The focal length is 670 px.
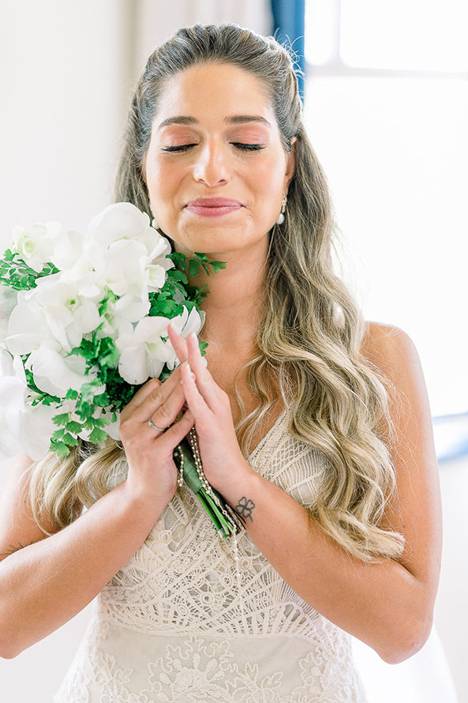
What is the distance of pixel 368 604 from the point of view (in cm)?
112

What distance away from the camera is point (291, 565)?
113cm

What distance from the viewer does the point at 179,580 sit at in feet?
3.99

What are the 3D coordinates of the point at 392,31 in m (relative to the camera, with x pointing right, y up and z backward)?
(0.68, 1.37, -2.89)

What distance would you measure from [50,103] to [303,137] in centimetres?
82

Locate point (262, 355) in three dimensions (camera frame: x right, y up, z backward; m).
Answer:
(0.06, -0.01, -1.39)

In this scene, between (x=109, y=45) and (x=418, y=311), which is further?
(x=418, y=311)

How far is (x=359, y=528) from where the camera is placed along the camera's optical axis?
1160 mm

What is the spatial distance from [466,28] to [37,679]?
10.0 ft

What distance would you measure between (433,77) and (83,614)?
97.4 inches

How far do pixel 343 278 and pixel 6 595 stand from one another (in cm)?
98

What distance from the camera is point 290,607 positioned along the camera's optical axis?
4.04 ft

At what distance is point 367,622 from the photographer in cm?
113

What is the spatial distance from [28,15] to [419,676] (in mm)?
1937

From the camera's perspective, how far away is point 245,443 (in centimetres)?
128

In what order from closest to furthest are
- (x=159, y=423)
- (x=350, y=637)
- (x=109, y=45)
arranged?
(x=159, y=423)
(x=350, y=637)
(x=109, y=45)

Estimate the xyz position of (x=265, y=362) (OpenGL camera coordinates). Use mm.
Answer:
(65, -22, -1382)

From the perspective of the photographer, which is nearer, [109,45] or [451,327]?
[109,45]

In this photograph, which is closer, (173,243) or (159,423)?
(159,423)

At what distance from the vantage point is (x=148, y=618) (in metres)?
1.25

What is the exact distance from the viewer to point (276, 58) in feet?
4.47

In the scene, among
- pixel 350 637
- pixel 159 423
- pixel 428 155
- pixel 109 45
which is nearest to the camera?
pixel 159 423

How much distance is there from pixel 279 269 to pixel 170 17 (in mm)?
1023
